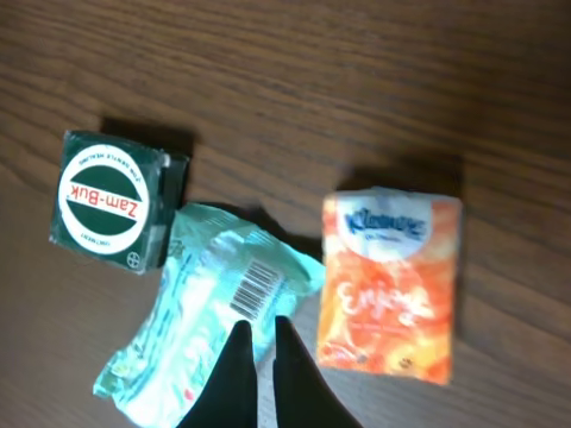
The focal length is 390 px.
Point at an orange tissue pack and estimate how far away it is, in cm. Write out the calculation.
Pixel: (390, 284)
Edges: (381, 373), (393, 191)
Apparent size = sqrt((393 - 381)^2 + (373 - 191)^2) = 182 px
Actual size ≈ 7.3 cm
Depth = focal length * actual size / apparent size = 390 * 7.3 / 182 = 15.6 cm
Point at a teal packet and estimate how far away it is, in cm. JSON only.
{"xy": [189, 339], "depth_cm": 17.5}
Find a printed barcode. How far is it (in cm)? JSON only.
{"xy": [259, 287], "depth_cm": 17.0}
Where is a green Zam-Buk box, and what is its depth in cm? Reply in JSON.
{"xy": [110, 202], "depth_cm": 19.4}
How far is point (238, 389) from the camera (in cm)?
6.3
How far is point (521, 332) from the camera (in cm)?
16.2
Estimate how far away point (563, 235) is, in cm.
15.6
